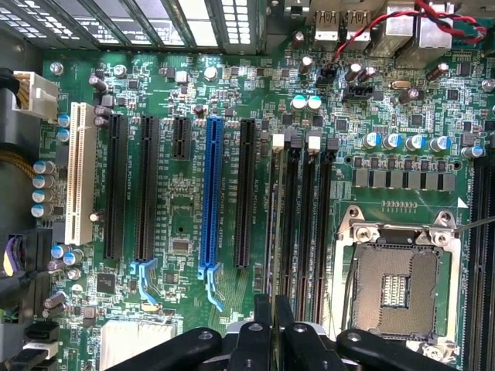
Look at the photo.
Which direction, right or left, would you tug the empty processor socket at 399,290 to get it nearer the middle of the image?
left
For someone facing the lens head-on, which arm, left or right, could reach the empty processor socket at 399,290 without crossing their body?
left
